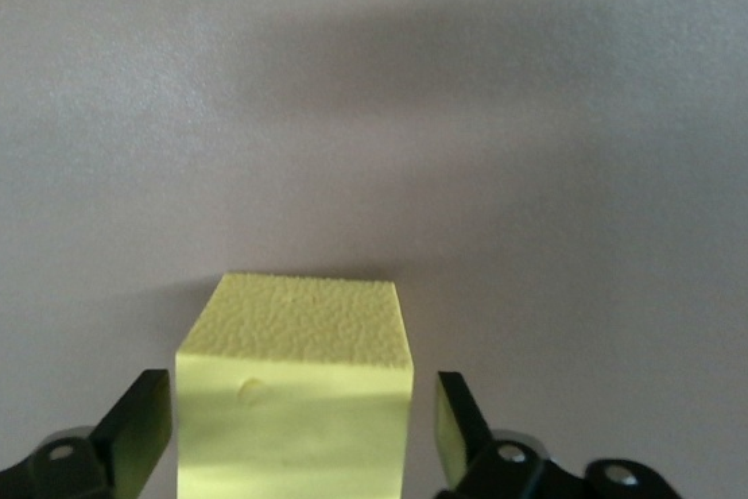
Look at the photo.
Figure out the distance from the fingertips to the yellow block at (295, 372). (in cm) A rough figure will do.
approx. 4 cm
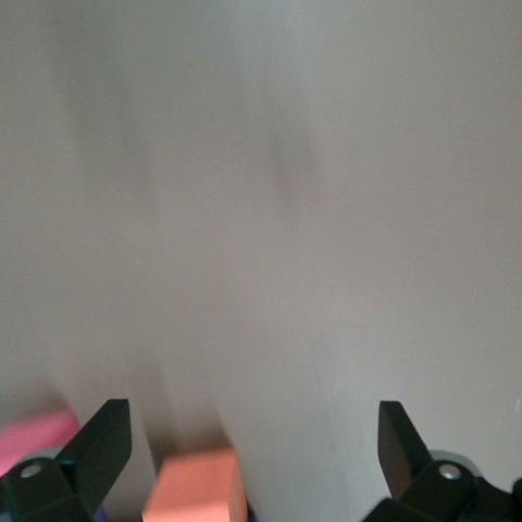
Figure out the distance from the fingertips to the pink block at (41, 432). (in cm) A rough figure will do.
approx. 24 cm
